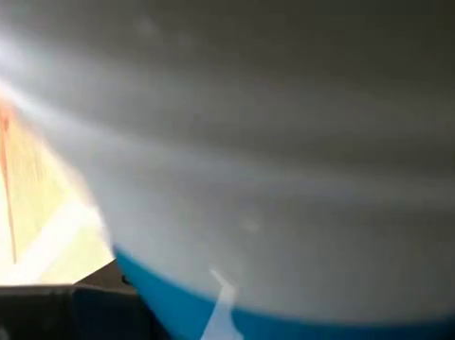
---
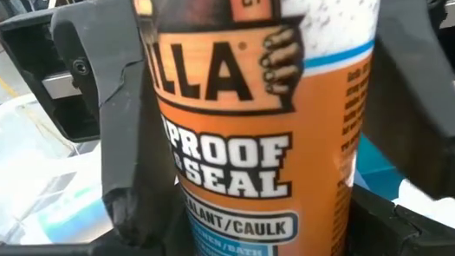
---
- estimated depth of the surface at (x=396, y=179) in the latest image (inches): 12.8
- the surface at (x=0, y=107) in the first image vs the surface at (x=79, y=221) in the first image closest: surface at (x=79, y=221) in the first image
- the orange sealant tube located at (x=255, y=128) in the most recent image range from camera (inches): 1.9
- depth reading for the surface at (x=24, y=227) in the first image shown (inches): 12.6
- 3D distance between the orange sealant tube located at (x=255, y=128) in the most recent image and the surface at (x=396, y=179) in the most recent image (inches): 13.5
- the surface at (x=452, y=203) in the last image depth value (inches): 8.5
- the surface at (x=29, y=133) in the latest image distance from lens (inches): 15.9
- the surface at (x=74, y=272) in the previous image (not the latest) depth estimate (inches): 10.9
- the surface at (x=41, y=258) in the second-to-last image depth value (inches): 11.7
